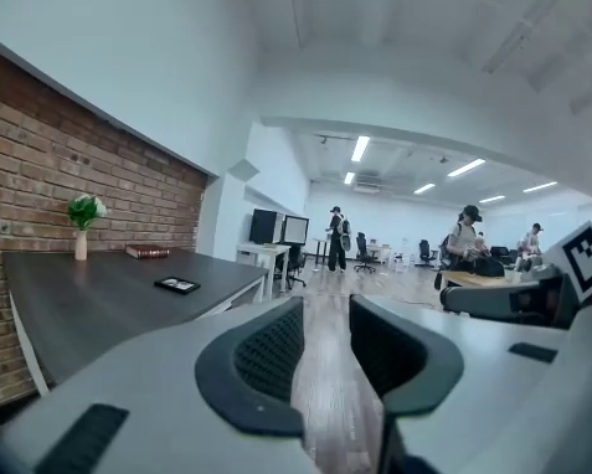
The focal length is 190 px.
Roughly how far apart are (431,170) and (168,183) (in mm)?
5170

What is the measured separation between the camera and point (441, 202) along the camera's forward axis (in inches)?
172.45

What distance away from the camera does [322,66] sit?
1545 mm

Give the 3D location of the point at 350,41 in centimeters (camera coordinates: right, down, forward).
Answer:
(56.0, -230.8, 144.2)

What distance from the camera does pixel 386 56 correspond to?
1378mm

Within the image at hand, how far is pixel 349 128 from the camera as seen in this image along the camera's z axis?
5.450ft

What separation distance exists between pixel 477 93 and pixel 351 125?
5.684 feet

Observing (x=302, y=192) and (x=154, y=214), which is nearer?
(x=154, y=214)

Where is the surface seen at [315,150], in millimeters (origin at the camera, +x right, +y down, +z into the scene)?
(453, -2137, 4308)

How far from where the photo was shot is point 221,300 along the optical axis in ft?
2.385

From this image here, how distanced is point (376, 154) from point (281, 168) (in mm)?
2385

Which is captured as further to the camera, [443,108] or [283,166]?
[283,166]

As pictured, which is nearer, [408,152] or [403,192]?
[408,152]

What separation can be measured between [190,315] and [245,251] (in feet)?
6.130

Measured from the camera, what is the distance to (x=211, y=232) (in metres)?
1.692

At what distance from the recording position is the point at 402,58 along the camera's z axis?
52.77 inches

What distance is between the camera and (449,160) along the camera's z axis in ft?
10.066

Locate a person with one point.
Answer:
(469,235)
